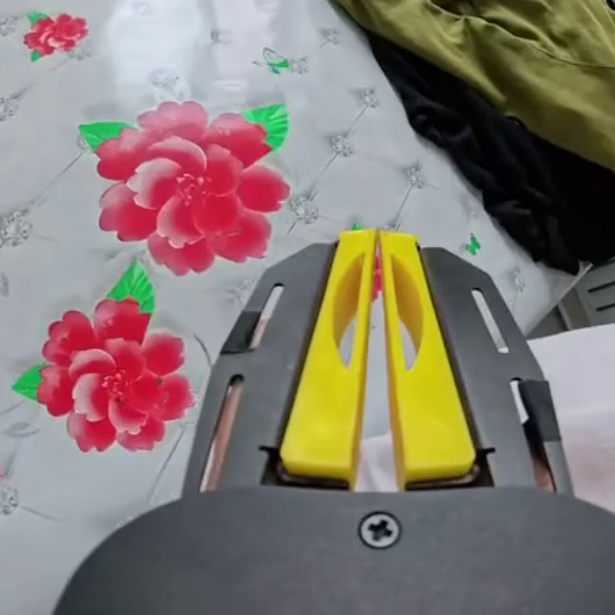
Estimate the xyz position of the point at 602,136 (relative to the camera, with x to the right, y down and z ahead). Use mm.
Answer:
(439, -246, 417)

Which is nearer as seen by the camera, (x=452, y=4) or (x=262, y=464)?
(x=262, y=464)

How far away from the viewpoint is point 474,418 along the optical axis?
6.9 centimetres

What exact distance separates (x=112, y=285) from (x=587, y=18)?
0.767 m

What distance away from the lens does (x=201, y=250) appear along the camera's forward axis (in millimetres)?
328

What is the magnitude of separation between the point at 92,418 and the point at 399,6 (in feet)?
2.113

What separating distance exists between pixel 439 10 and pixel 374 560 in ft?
2.189

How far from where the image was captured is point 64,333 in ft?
0.879

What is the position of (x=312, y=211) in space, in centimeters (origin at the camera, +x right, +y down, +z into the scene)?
(0.4, -9.7, 38.2)

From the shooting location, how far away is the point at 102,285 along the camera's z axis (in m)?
0.289

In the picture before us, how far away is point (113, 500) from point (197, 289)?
0.177 m

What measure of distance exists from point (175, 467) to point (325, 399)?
0.238 meters

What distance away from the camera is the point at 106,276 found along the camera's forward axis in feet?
0.958

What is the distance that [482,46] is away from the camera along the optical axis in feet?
1.475

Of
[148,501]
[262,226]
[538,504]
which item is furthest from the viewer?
[262,226]

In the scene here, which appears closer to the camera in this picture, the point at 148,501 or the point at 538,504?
the point at 538,504

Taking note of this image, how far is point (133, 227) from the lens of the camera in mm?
309

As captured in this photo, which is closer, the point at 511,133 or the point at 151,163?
the point at 151,163

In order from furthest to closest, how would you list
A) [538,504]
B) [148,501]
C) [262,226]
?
[262,226] > [148,501] > [538,504]

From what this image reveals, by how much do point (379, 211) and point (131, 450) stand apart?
33.6cm

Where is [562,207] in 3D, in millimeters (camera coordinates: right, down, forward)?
(405, -150, 502)

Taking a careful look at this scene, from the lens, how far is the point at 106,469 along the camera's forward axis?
9.83 inches

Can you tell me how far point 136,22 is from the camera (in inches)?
14.21
